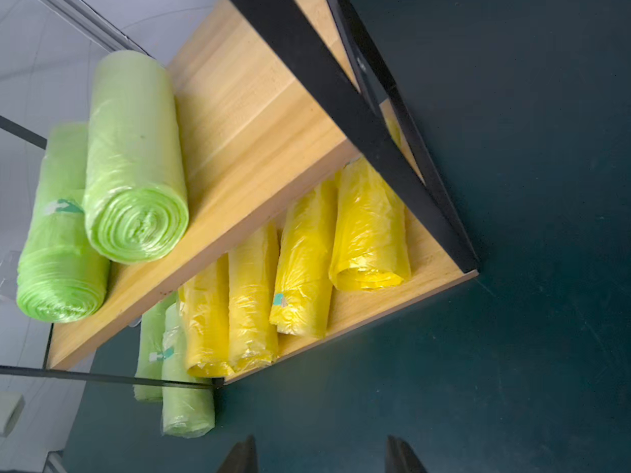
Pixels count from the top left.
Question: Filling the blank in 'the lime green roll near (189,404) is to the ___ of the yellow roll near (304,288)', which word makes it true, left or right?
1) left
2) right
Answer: 1) left

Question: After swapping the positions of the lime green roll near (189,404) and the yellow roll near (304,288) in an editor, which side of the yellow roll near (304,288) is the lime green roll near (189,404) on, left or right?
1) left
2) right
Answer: 2) right

